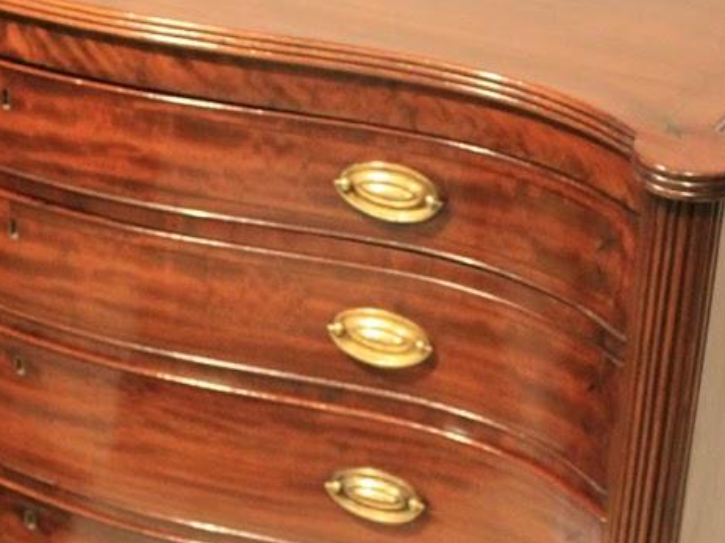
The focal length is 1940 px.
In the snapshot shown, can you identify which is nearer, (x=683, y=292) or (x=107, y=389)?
(x=683, y=292)

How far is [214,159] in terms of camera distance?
1.53 metres

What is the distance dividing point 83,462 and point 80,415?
1.9 inches

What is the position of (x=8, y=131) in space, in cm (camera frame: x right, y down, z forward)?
(-30, -12, 162)

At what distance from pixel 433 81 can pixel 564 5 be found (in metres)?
0.18

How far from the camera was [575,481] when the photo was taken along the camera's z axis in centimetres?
150

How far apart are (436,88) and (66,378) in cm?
47

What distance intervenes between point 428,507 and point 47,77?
471mm

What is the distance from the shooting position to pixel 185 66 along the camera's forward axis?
150 centimetres

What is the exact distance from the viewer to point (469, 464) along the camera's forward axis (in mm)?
1562

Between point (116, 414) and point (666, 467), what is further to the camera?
point (116, 414)

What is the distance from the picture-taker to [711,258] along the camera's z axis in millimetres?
1337

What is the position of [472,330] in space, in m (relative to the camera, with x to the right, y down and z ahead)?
(0.09, 0.05, 1.51)

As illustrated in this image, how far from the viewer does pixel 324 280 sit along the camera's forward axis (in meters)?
1.54

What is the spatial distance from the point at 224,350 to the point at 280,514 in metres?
0.16

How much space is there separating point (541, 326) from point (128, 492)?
44cm

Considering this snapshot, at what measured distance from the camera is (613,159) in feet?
4.50

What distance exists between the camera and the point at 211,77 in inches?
58.9

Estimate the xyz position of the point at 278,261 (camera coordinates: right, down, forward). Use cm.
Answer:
(-7, -1, 155)

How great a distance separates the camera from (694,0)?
1590mm
